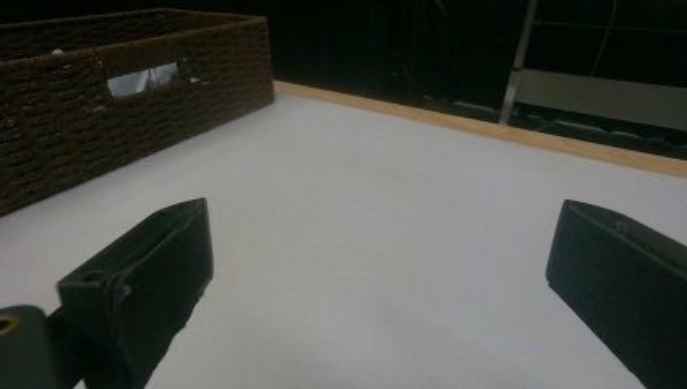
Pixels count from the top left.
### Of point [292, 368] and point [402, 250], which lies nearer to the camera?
point [292, 368]

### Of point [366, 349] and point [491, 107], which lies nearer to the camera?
point [366, 349]

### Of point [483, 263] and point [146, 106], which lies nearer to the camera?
point [483, 263]

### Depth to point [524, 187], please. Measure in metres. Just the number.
0.335

